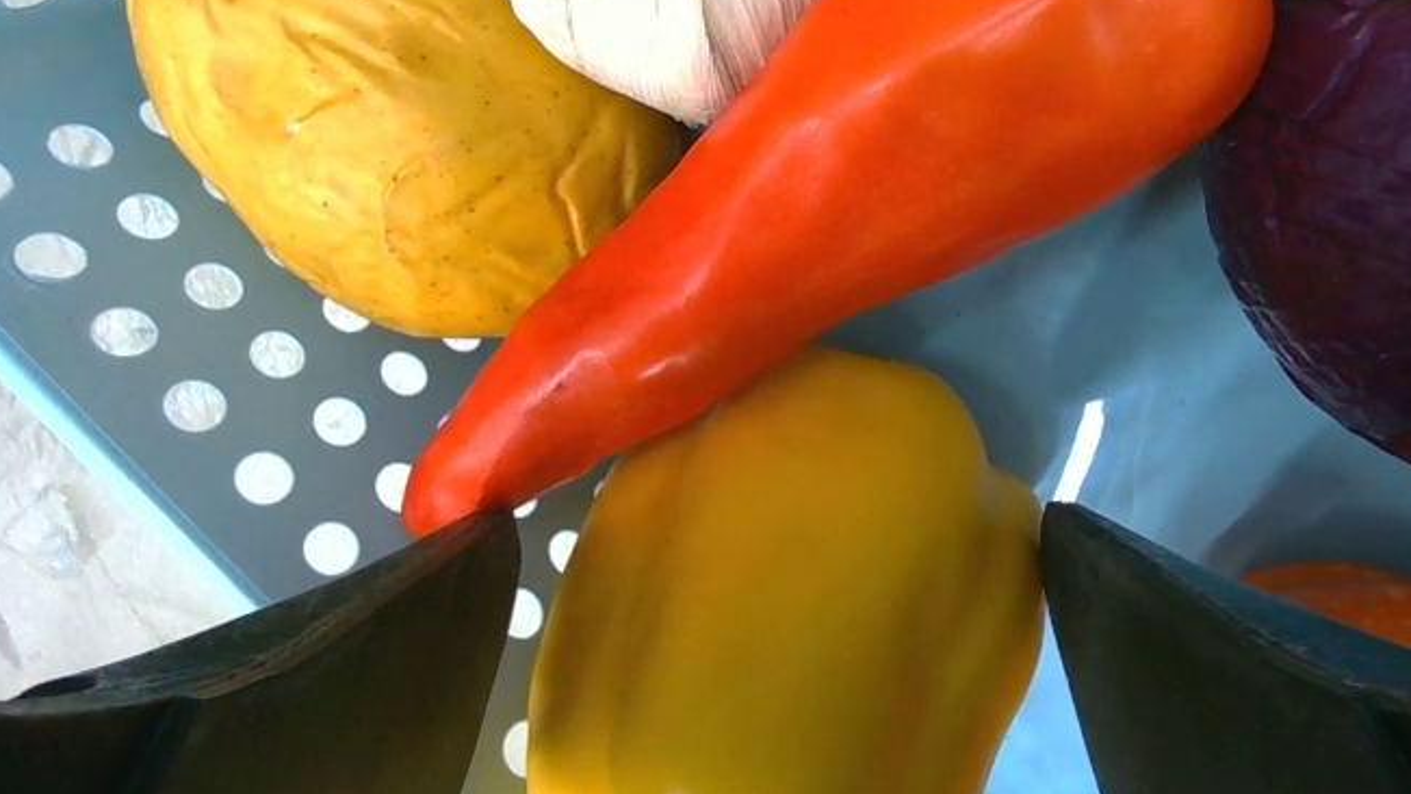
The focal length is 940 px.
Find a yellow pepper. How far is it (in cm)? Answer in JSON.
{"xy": [792, 641], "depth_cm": 11.3}
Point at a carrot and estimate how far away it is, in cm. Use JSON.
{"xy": [1021, 53], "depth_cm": 10.0}
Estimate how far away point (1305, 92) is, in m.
0.10
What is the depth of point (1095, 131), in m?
0.10
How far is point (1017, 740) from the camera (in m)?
0.20
